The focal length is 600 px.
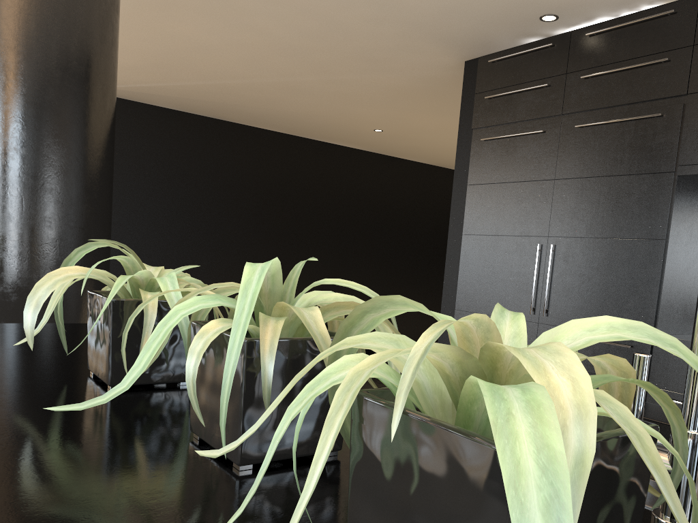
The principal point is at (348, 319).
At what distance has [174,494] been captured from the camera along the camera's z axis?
586 millimetres

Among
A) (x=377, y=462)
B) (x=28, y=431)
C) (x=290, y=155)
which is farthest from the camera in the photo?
(x=290, y=155)

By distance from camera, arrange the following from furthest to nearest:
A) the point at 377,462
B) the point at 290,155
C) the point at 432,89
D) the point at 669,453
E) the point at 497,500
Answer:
the point at 290,155 → the point at 432,89 → the point at 669,453 → the point at 377,462 → the point at 497,500

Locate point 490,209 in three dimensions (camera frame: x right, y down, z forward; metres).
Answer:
(0.94, -0.73, 4.00)

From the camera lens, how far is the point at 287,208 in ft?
24.4

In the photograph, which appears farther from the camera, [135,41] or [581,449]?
[135,41]

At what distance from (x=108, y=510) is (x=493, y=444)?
376mm

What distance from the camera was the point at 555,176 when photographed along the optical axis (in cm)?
360

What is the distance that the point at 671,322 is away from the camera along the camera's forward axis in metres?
3.21

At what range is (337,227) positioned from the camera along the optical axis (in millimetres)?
7922

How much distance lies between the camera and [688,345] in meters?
2.98

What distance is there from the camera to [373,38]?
12.9 feet

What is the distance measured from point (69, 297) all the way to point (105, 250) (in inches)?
13.5

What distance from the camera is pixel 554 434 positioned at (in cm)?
26

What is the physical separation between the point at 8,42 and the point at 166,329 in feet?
7.18

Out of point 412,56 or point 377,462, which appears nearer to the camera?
point 377,462

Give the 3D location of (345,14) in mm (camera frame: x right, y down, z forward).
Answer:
(-18, -1811, 3576)

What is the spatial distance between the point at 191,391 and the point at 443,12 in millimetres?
3412

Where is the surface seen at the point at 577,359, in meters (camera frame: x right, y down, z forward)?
(0.13, 0.02, 0.34)

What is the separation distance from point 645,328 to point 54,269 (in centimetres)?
255

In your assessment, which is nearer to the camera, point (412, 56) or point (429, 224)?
point (412, 56)

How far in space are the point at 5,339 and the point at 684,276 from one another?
3.19 m

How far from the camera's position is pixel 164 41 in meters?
4.31
